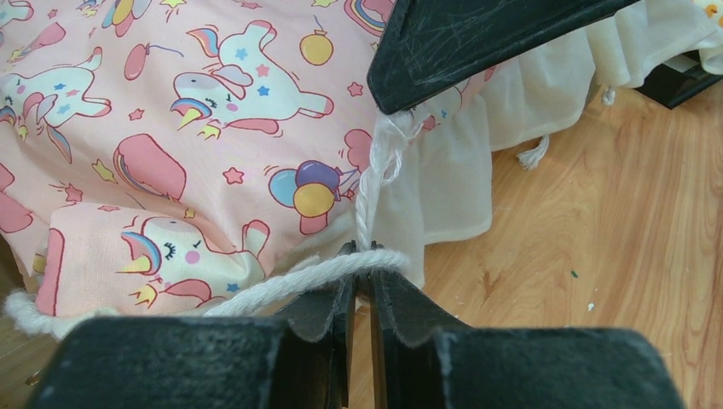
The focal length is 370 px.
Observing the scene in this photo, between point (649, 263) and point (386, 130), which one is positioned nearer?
point (386, 130)

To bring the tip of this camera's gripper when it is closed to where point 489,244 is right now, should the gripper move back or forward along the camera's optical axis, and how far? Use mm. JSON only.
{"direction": "forward", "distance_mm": 133}

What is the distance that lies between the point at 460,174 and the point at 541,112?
9.7cm

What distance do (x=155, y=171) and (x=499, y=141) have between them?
0.223m

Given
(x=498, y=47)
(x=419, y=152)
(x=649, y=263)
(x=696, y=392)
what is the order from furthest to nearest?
(x=649, y=263) → (x=696, y=392) → (x=419, y=152) → (x=498, y=47)

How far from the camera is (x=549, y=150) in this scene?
0.351m

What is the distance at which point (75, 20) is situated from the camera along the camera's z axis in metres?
0.179

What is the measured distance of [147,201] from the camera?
5.16 inches

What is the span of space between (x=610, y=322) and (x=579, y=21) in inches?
9.08

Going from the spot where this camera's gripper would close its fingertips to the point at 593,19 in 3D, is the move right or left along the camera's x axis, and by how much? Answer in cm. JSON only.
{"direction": "right", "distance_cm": 5.5}

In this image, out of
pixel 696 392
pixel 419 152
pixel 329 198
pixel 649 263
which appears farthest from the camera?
pixel 649 263

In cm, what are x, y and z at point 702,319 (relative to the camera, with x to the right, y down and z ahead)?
(23.0, 7.7, 25.0)

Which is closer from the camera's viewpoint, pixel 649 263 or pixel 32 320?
pixel 32 320

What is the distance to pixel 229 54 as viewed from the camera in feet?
0.476

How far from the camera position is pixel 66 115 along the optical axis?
0.142 meters

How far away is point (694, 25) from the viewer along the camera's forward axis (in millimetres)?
300

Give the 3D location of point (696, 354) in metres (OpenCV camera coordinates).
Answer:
(0.212, 0.095, 0.236)

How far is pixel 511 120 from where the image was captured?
0.821ft

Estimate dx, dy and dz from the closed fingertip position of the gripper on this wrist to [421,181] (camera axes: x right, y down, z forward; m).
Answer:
(0.030, -0.032, 0.051)

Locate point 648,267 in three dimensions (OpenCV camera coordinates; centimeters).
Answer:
(21.1, 4.5, 27.5)

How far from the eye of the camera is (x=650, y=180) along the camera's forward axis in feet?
1.089

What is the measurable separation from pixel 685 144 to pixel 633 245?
0.164 metres

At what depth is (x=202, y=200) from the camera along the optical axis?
12.1 centimetres

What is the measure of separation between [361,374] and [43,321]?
0.163m

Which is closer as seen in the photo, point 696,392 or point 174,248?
point 174,248

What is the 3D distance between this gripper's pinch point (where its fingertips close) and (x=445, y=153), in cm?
8.4
